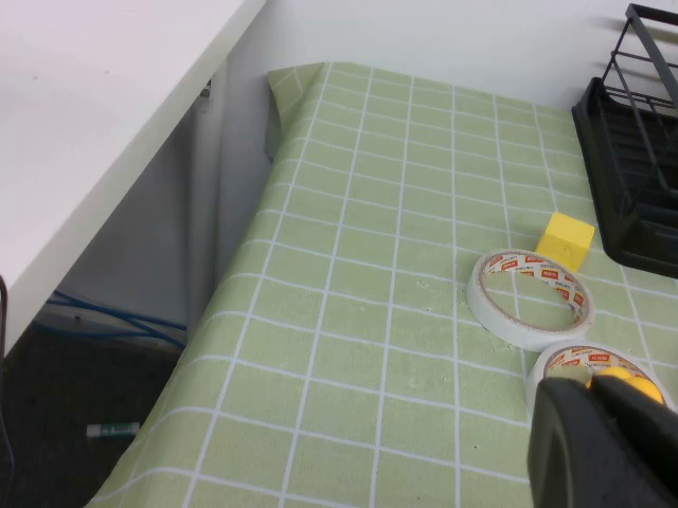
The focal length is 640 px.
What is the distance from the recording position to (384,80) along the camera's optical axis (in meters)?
0.750

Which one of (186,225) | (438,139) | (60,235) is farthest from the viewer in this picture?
(186,225)

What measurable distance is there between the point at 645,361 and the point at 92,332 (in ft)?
3.512

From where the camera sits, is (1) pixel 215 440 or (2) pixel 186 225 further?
(2) pixel 186 225

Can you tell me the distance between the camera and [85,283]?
3.836ft

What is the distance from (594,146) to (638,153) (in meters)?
0.043

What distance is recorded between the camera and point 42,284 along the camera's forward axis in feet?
1.154

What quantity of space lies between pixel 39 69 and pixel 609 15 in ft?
1.909

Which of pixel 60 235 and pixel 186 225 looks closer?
pixel 60 235

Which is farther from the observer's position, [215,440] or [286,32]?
[286,32]

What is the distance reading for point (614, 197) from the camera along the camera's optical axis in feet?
1.928

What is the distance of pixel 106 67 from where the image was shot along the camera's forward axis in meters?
0.502

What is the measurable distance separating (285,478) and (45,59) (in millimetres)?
365

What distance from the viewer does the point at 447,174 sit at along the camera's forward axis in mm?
622

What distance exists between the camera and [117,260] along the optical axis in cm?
111.0

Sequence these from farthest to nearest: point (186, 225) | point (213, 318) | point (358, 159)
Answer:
point (186, 225) → point (358, 159) → point (213, 318)

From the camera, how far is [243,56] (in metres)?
0.825

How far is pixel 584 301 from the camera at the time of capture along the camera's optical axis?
1.605 ft

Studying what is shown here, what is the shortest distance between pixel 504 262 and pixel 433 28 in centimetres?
36.2

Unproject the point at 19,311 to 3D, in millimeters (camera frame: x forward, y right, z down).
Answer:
(336, -164, 26)

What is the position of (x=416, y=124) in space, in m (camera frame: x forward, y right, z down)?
(0.687, 0.088, -0.149)

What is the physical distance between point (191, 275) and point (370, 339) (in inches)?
24.92

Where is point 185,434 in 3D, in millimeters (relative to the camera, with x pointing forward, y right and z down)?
(370, -86, 99)
